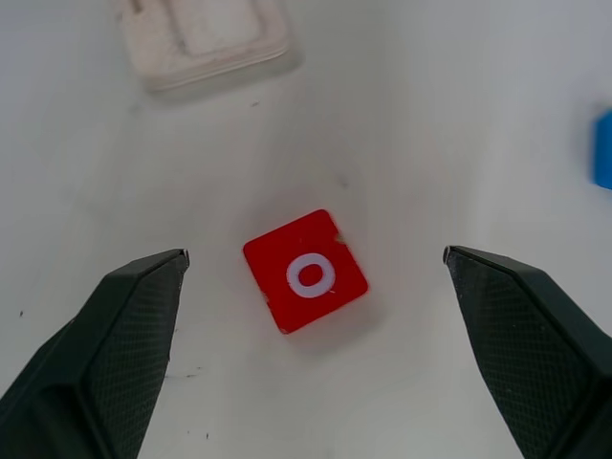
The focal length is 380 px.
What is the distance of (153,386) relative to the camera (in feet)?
0.258

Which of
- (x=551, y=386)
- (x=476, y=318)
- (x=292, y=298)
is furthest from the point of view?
(x=292, y=298)

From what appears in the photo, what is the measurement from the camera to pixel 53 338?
6.2cm

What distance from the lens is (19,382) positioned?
0.187 ft

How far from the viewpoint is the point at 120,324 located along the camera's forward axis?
65 mm

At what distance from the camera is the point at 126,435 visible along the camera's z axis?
0.220ft

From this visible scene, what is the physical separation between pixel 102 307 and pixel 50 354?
0.010 meters

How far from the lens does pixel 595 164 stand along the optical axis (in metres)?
0.176

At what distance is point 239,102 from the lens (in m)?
0.176

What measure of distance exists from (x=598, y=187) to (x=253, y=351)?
0.174 metres

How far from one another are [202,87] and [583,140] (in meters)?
0.187

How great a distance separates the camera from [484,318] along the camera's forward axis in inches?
3.31

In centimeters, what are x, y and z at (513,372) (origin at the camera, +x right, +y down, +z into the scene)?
(4.2, 2.8, 7.3)

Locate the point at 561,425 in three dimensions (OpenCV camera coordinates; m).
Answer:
(0.043, 0.032, 0.062)

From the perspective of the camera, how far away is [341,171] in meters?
0.172

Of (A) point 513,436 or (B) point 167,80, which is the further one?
(B) point 167,80

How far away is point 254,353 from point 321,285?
0.038 m

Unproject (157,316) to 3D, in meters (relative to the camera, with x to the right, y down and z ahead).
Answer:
(-0.031, 0.019, 0.081)

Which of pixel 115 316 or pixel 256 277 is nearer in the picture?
pixel 115 316

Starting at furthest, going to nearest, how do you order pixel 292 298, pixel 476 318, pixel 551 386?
pixel 292 298 → pixel 476 318 → pixel 551 386

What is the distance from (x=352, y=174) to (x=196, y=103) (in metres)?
0.078

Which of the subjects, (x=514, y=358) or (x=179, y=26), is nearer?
(x=514, y=358)

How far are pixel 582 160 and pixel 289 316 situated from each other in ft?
0.534
